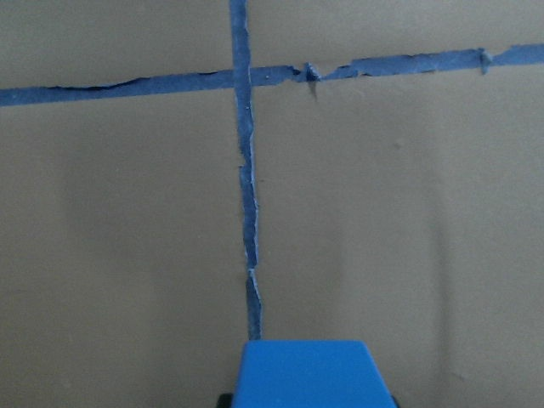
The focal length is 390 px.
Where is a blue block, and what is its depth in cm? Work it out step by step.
Pixel: (284, 373)
Edges: (239, 374), (379, 374)
Size in the image = 379 − 239 = 140 px
True size ≈ 4.7 cm
Distance = focal length × true size ÷ size in the image = 390 × 4.7 ÷ 140 = 13.1 cm
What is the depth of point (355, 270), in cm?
21.1
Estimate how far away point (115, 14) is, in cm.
22.1
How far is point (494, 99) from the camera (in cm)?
20.1
